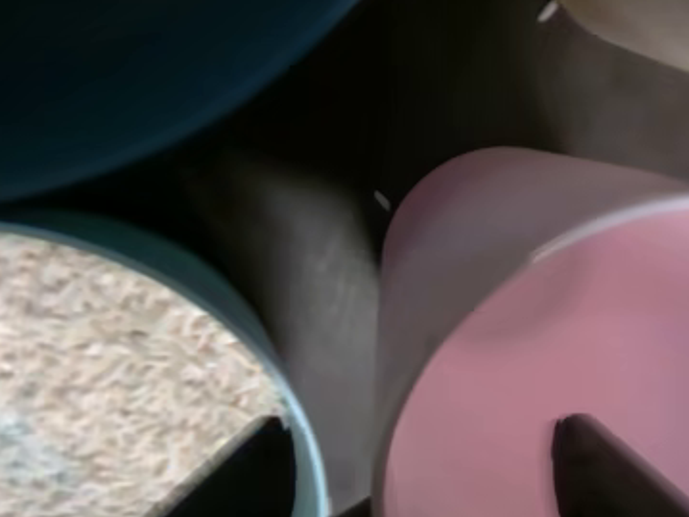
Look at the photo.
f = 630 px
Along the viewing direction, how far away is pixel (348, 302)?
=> Around 16.1cm
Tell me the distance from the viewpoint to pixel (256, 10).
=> Around 10.7cm
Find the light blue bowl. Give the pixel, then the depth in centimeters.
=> (87, 371), 15.3cm
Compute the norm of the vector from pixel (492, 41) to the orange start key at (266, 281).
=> I don't see any orange start key in this image.
